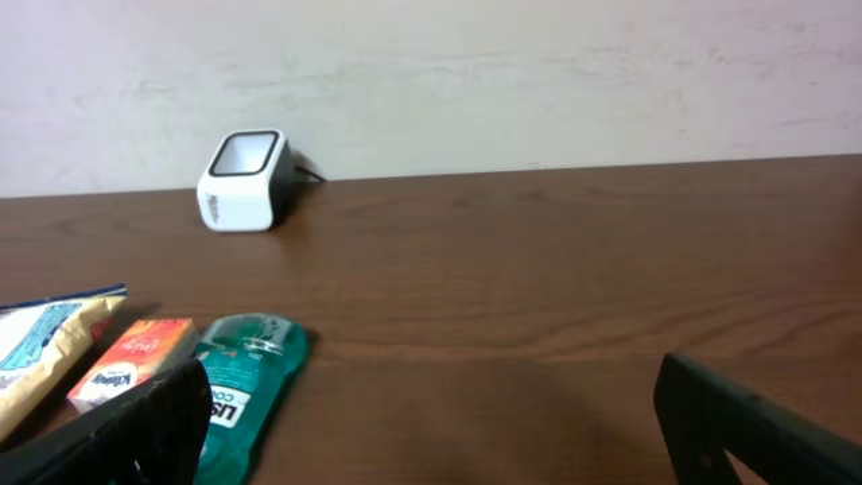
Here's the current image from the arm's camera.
How far sideways must you move the gripper to be aligned with the snack bag at (51, 328)? -> left: 279 mm
What forward distance along the gripper's axis separates the fingertips from the snack bag at (51, 328)? -> 191 mm
